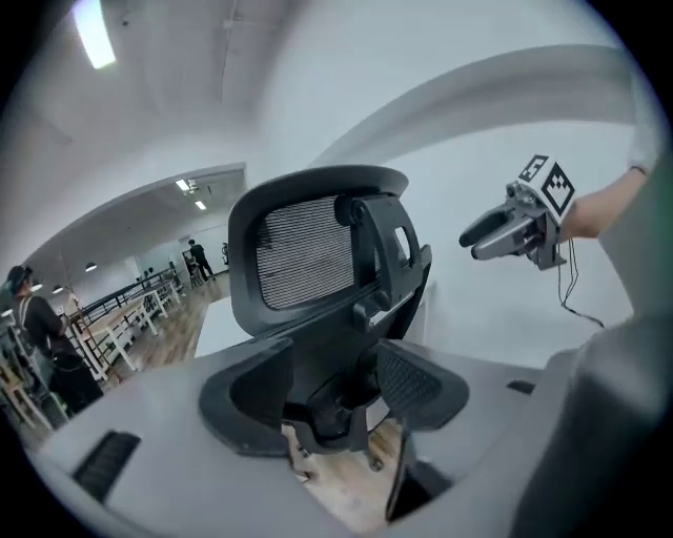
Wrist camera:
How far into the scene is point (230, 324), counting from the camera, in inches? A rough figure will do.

Close to 28 inches.

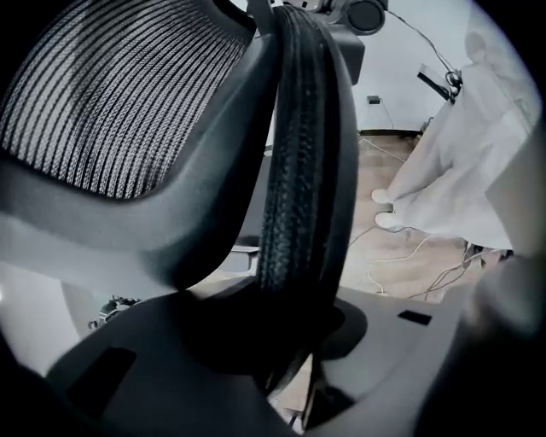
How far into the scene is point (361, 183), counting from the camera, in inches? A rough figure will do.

Close to 33 inches.

